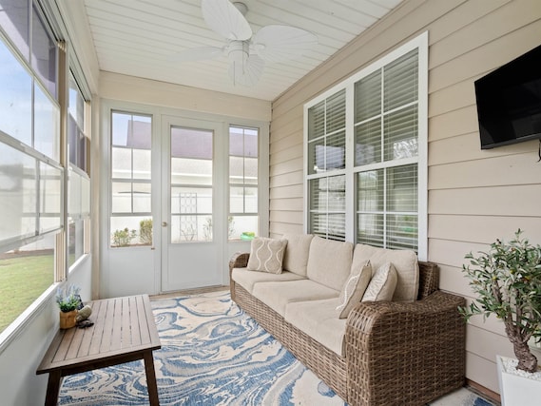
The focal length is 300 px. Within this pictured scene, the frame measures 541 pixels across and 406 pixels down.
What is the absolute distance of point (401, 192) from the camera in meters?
2.66

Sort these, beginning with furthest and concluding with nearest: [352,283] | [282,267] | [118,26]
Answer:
[282,267]
[118,26]
[352,283]

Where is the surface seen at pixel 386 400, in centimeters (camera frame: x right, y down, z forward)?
(68, 117, 179)

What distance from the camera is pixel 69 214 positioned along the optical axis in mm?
2361

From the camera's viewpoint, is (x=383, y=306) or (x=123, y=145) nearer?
(x=383, y=306)

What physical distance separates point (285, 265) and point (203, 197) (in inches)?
65.4

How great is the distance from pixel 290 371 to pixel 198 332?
1.09 metres

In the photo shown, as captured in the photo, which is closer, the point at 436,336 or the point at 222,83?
the point at 436,336

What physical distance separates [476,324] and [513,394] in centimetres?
58

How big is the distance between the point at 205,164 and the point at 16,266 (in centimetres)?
306

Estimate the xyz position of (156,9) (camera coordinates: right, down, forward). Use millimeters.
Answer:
(-1004, -1693, 2568)

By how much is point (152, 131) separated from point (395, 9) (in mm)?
3174

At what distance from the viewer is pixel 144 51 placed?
129 inches

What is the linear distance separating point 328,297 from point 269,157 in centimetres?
276

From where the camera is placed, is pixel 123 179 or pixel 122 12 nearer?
pixel 122 12

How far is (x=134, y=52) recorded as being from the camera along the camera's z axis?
10.8ft

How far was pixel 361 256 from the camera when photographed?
2.74 m

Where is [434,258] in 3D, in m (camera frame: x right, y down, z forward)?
(1.26, 0.43, 2.35)

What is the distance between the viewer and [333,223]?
352 centimetres

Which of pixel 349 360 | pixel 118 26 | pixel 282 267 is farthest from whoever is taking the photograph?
pixel 282 267

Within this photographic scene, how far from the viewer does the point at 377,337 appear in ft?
5.73

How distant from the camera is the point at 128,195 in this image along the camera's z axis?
396 cm

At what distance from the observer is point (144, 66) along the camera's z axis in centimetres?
362
